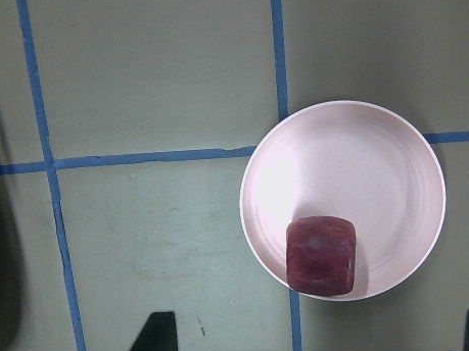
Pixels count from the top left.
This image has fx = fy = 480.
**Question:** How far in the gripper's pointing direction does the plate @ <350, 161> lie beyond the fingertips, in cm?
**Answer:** The plate @ <350, 161>: 32.3 centimeters.

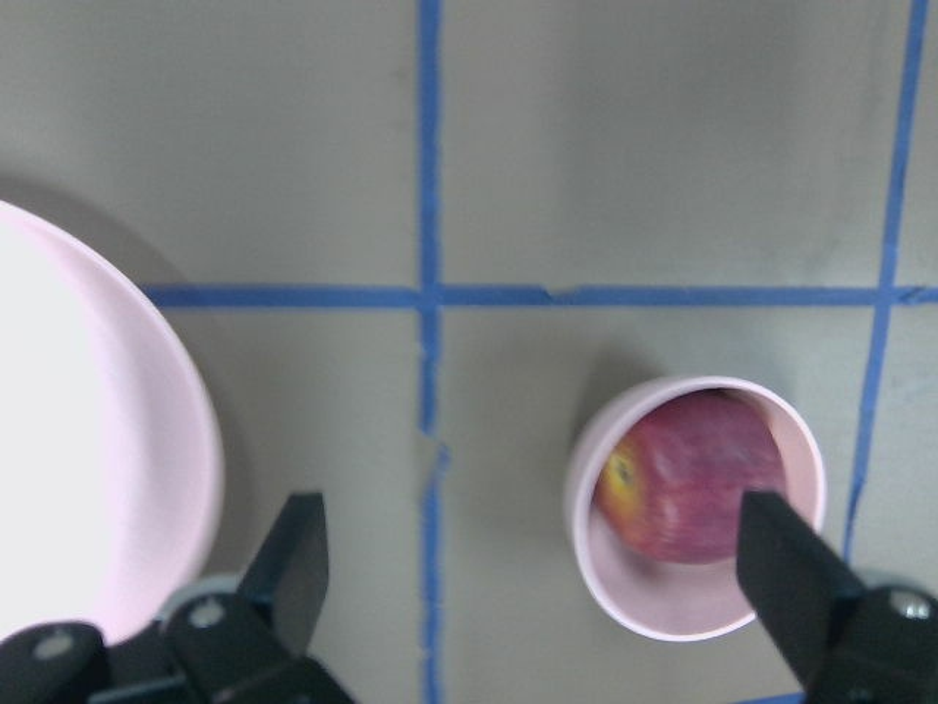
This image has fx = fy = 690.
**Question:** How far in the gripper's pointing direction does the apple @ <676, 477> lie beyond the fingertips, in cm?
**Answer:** The apple @ <676, 477>: 11.4 centimeters.

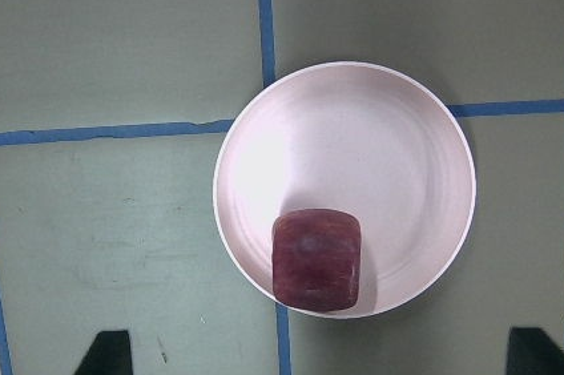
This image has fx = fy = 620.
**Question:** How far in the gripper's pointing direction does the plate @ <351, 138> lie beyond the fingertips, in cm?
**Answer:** The plate @ <351, 138>: 33.2 centimeters.

